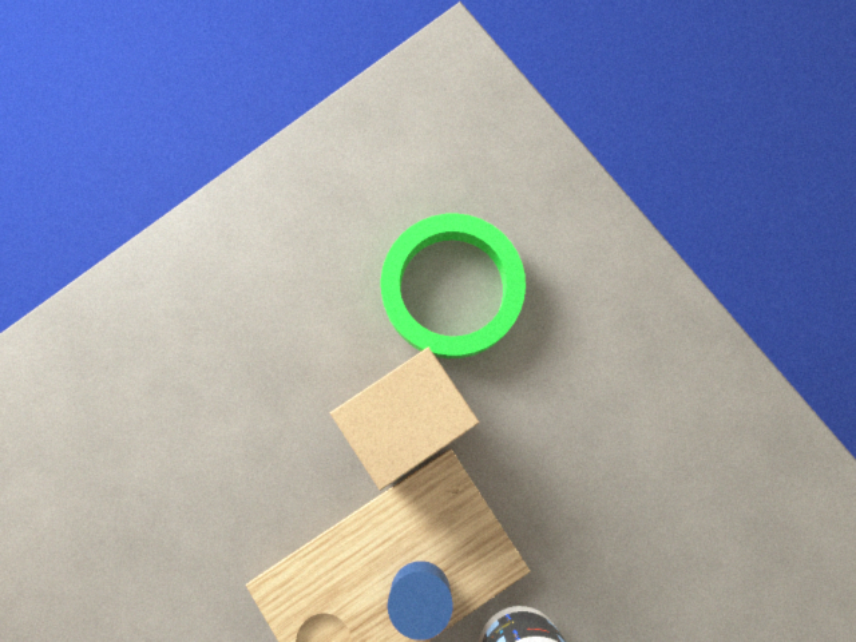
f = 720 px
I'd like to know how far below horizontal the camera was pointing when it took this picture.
81°
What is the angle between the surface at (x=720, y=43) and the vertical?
90°
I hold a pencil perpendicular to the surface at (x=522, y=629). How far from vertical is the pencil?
90°
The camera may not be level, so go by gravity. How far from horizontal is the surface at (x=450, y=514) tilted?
0°
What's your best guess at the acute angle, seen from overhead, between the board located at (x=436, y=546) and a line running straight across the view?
33°
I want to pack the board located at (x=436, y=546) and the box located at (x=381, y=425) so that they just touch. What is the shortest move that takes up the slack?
5 mm
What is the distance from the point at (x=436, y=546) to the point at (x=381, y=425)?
109 mm
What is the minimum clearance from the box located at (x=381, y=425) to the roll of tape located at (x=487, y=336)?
4 mm
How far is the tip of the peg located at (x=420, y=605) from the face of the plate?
39 mm
